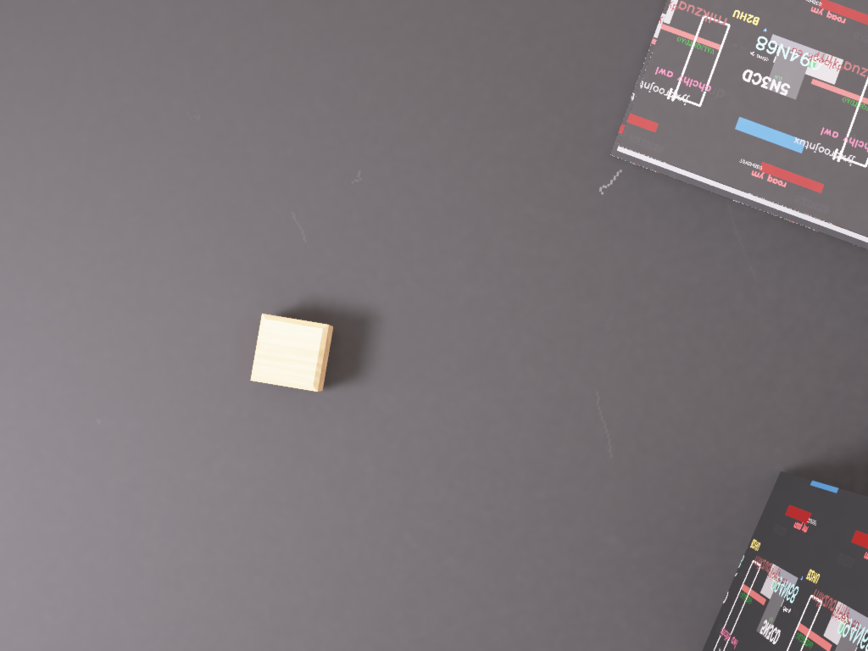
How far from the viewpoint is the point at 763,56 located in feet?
1.273

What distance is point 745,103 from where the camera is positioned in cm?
38.7

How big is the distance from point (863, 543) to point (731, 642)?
7.7 centimetres

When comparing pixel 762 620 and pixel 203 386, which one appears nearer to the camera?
pixel 762 620

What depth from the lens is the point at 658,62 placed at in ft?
1.273

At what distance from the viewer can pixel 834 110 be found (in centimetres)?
38.7

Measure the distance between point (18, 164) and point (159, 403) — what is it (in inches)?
3.44

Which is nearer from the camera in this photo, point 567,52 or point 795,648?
point 795,648

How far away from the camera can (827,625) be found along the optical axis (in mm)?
309

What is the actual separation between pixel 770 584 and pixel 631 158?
0.445ft

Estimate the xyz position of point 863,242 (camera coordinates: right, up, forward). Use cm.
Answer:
(13.4, 2.6, 40.3)

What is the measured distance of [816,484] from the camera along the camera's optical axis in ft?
1.189

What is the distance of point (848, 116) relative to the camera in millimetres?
387

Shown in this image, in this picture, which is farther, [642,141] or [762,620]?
[642,141]

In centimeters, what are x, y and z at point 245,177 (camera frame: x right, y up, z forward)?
(-5.9, 4.6, 40.5)

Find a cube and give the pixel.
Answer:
(292,353)

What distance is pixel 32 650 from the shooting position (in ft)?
1.312

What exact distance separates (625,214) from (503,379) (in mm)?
64
